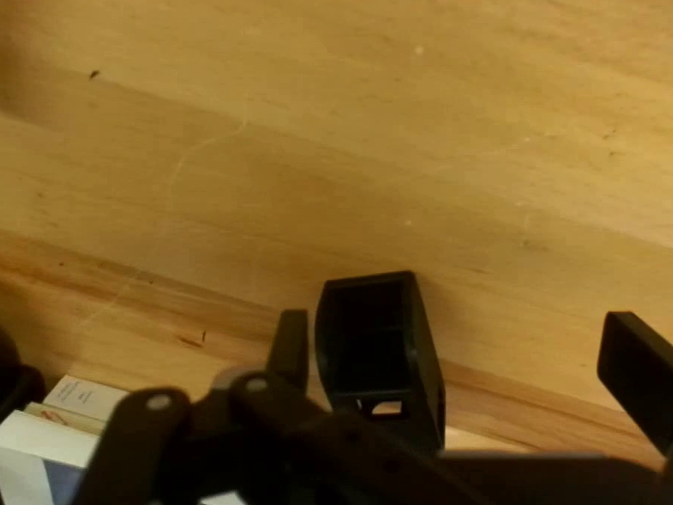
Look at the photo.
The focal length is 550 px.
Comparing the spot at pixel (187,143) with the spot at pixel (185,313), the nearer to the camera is the spot at pixel (187,143).
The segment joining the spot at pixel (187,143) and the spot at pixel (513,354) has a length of 18 cm.
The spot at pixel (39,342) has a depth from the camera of 34 cm.
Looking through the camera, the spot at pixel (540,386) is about 28 cm away.
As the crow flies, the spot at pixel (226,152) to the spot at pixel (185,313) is 10 cm.
